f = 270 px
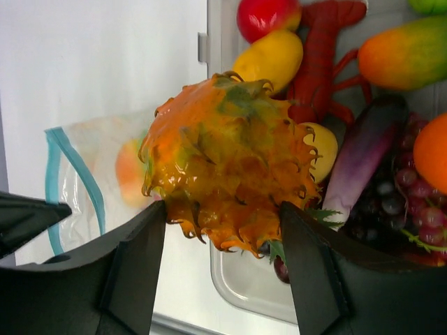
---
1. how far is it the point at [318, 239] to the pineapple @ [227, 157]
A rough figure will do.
56 millimeters.
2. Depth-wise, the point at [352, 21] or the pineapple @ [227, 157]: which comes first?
The pineapple @ [227, 157].
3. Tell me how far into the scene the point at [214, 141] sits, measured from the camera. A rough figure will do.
128 millimeters.
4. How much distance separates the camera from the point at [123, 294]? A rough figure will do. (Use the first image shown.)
85 millimeters.
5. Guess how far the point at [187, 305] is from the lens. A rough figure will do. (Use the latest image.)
489 millimeters.
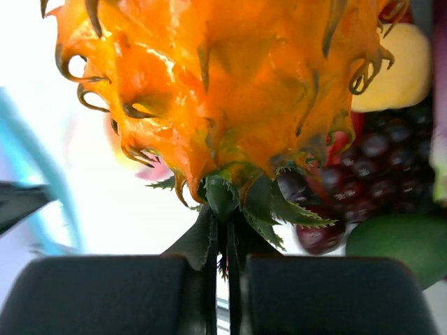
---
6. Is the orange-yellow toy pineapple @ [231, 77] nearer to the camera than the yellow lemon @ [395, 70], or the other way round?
The orange-yellow toy pineapple.
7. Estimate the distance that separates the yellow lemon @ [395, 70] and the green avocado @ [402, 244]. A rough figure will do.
116 millimeters.
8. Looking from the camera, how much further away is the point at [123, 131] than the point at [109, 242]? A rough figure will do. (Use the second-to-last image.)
429 millimeters.
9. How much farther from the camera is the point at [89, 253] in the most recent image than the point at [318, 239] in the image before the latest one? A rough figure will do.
526 millimeters.
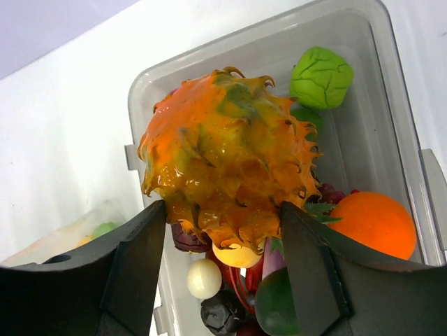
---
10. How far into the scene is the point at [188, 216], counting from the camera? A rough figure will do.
141 millimeters.
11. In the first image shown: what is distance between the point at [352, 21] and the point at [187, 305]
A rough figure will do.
502 millimeters.
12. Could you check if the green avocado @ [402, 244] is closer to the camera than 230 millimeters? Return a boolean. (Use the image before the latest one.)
True
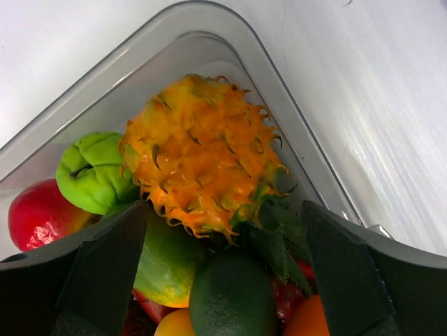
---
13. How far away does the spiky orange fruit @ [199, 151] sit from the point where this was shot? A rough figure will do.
151 millimeters.
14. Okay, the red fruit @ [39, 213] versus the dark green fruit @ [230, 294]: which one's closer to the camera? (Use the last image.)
The dark green fruit.
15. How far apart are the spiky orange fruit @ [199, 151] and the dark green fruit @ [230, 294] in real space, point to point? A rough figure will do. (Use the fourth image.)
90 millimeters.
